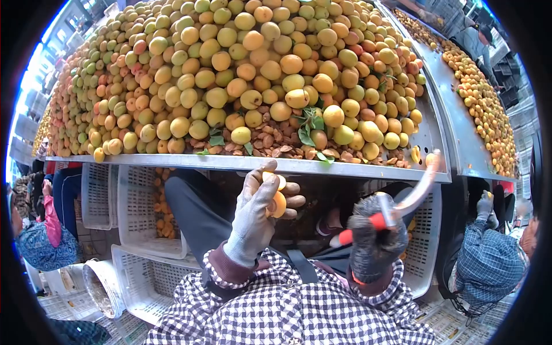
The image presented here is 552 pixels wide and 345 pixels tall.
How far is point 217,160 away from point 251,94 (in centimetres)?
14.8

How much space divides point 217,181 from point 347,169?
0.63 meters

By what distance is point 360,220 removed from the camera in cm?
14.4

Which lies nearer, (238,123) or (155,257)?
(238,123)

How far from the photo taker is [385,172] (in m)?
0.33

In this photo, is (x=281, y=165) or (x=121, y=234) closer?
(x=281, y=165)

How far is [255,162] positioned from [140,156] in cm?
30.1

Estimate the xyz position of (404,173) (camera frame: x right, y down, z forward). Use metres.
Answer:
(0.306, -0.003, 0.335)

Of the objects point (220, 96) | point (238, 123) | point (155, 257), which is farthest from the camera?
point (155, 257)

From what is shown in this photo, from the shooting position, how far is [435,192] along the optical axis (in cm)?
52.9

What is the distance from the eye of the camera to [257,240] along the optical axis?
0.772 ft

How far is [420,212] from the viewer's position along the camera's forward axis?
2.027ft

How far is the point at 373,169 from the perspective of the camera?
33.7cm

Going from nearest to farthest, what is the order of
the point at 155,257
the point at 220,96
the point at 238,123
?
the point at 220,96 < the point at 238,123 < the point at 155,257

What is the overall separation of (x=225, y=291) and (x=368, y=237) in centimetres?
23.9

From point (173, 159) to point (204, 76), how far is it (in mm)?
192

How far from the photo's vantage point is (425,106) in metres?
0.40

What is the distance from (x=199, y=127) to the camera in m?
0.33

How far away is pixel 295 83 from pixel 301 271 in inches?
14.80

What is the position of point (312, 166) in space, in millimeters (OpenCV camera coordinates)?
(72, -17, 336)

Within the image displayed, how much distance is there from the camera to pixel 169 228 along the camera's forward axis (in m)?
0.72

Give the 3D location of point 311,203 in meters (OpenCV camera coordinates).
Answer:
(0.158, 0.122, 0.752)
